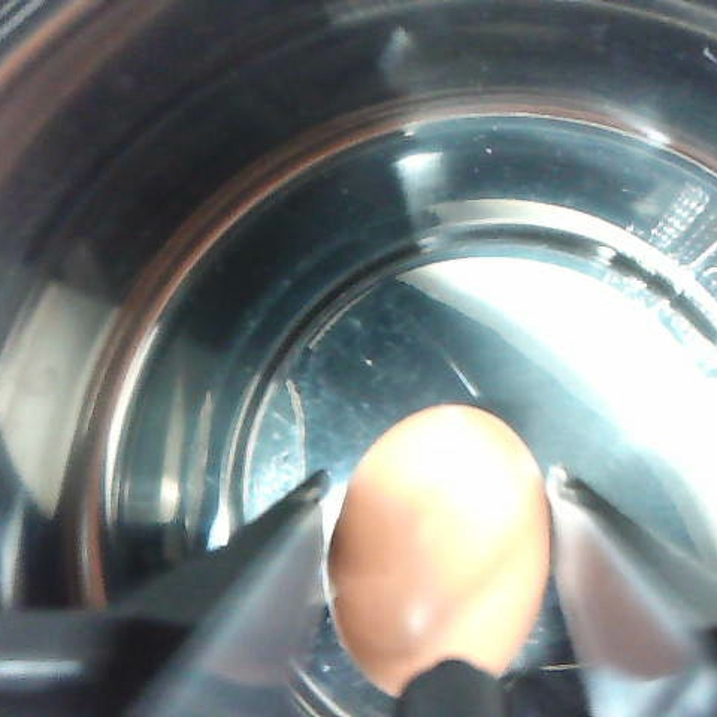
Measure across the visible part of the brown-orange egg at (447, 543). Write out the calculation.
True size ≈ 4.0 cm
Edge pixels: (327, 568), (551, 523)
Apparent size = √((551 - 327)² + (568 - 523)²) = 228 px
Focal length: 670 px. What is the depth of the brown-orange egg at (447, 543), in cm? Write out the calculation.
Depth = focal length · true size / apparent size = 670 · 4.0 / 228 = 11.8 cm
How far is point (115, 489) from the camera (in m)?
0.16
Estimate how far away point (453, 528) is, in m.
0.11
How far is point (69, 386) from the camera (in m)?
0.14
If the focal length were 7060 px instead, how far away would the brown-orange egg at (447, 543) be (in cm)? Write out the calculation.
Depth = focal length · true size / apparent size = 7060 · 4.0 / 228 = 123.9 cm
